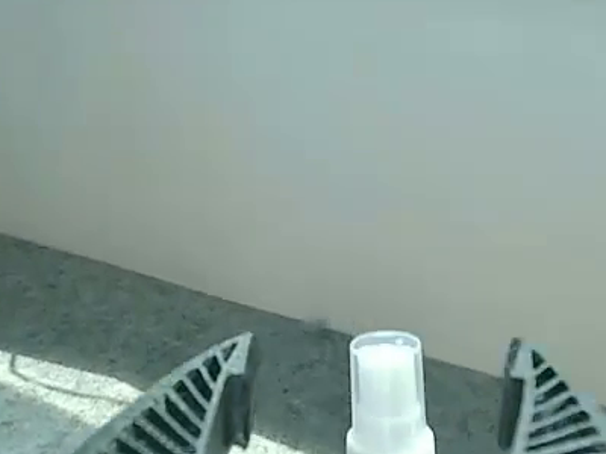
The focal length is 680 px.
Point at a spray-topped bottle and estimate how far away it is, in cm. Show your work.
Location: (390, 438)
Endpoints: (346, 439), (435, 453)
Size in the image = √((435 - 346)² + (453 - 439)²) = 90 px
Real size ≈ 2.2 cm
Depth = focal length × real size / size in the image = 680 × 2.2 / 90 = 16.6 cm
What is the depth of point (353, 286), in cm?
41.6
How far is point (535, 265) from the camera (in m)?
0.357
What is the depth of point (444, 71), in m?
0.340
